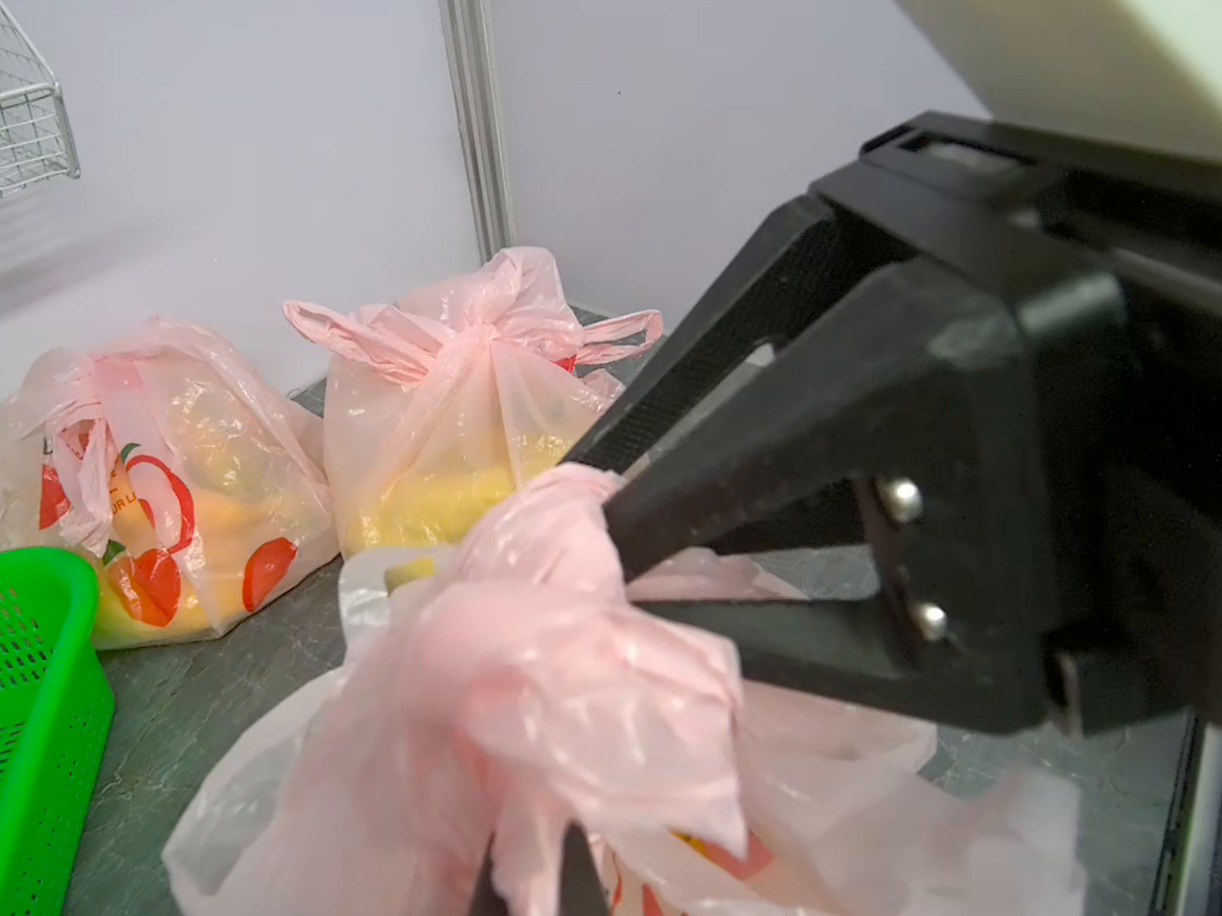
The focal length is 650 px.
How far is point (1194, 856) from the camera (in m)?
0.299
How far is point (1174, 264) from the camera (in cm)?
7.2
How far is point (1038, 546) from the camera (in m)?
0.080
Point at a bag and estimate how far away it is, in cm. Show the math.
Pixel: (153, 464)
Edges: (24, 381), (273, 596)
Apparent size = sqrt((273 - 24)^2 + (596 - 381)^2) = 329 px
Physical size: about 21.5 cm
Depth = focal length * physical size / apparent size = 650 * 21.5 / 329 = 42.5 cm
